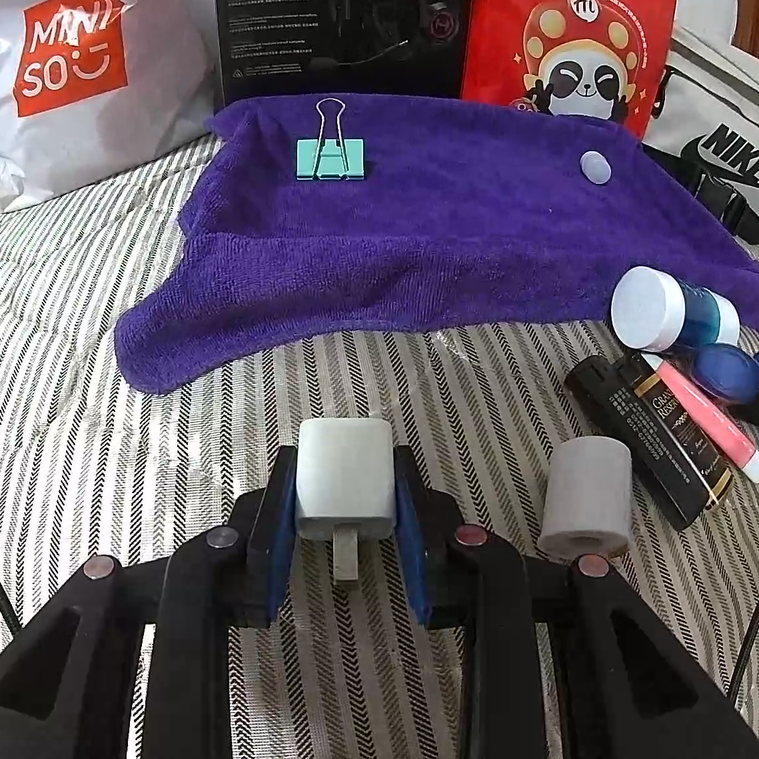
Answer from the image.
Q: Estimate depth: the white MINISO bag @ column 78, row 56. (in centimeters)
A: 16.4 cm
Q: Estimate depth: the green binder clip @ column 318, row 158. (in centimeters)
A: 23.0 cm
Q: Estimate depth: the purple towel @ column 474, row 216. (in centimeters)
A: 21.3 cm
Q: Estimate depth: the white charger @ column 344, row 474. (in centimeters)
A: 10.0 cm
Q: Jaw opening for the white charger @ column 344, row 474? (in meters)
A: 0.025 m
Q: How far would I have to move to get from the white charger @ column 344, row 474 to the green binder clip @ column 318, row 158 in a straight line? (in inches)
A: 7.9 in
